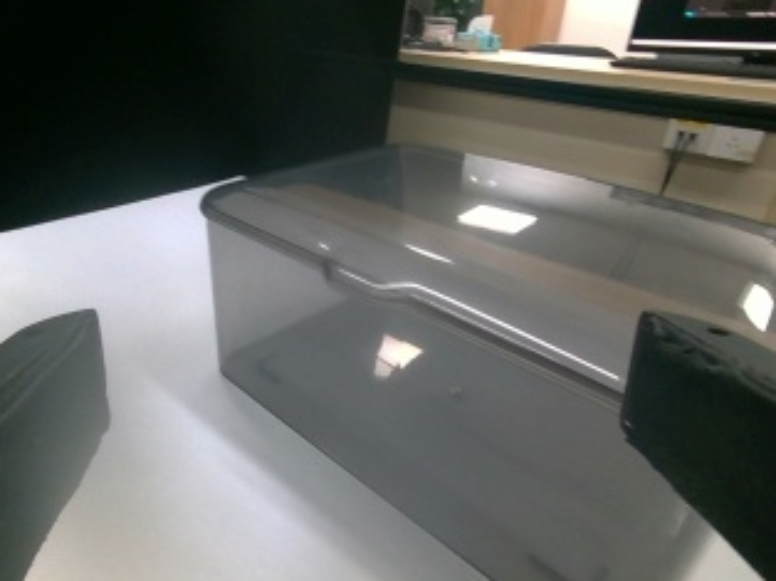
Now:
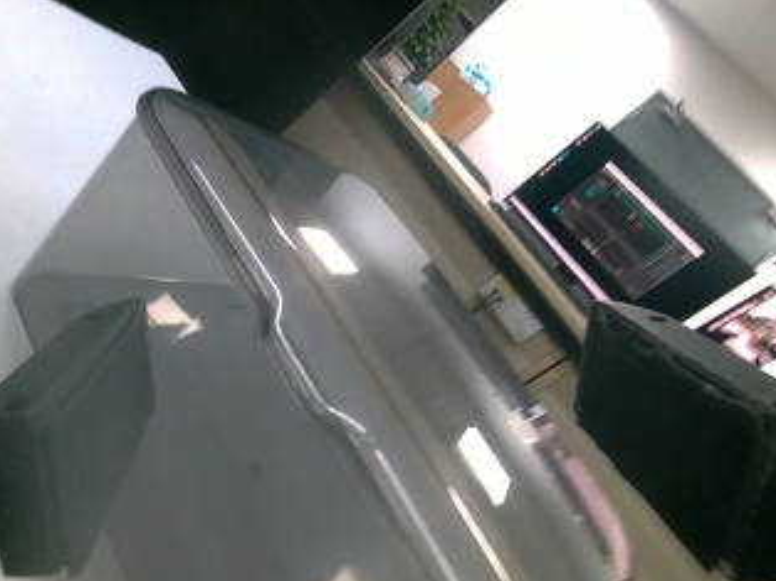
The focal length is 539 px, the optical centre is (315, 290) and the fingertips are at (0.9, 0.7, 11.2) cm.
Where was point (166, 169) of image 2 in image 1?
[240, 233]
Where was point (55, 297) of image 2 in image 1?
[249, 361]
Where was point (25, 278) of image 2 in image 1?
[223, 360]
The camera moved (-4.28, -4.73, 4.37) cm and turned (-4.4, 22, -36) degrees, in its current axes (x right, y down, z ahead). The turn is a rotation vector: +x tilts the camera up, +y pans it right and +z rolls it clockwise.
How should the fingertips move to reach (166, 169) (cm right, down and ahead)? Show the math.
Match in image 1: (240, 233)
Lens distortion: small
With the camera's turn undone = (240, 233) rotated by (4.4, -22, 36) degrees = (90, 77)
Disparity in y = 77 − 169 = -92 px
Pixels from centre = 77 − 290 = -213 px
Depth = (focal length × move down − pixels from centre × move ahead) / disparity = (539 × (-4.73) − (-213) × 4.37) / (-92) = (-2549.47 − (-930.81)) / (-92) = -1618.66 / (-92) = 17.6 cm
Right of the camera = (x − centre x) × depth / focal length = (166 − 315) × 17.6 / 539 = -4.9 cm
Down from the camera = (y − centre y) × depth / focal length = (169 − 290) × 17.6 / 539 = -4.0 cm
From the fingertips = (right, down, depth) − fingertips = (-4.9, -4.0, 17.6) − (0.9, 0.7, 11.2) = (-5.8, -4.7, 6.4) cm
Between the fingers? no
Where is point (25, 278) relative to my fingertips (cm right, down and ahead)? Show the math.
Match in image 1: (223, 360)
Lens distortion: small
With the camera's turn undone = (223, 360) rotated by (4.4, -22, 36) degrees = (-18, 180)
Disparity in y = 180 − 278 = -98 px
Pixels from centre = 180 − 290 = -110 px
Depth = (focal length × move down − pixels from centre × move ahead) / disparity = (539 × (-4.73) − (-110) × 4.37) / (-98) = (-2549.47 − (-480.7)) / (-98) = -2068.77 / (-98) = 21.1 cm
Right of the camera = (x − centre x) × depth / focal length = (25 − 315) × 21.1 / 539 = -11.4 cm
Down from the camera = (y − centre y) × depth / focal length = (278 − 290) × 21.1 / 539 = -0.5 cm
From the fingertips = (right, down, depth) − fingertips = (-11.4, -0.5, 21.1) − (0.9, 0.7, 11.2) = (-12.3, -1.2, 9.9) cm
Between the fingers? no
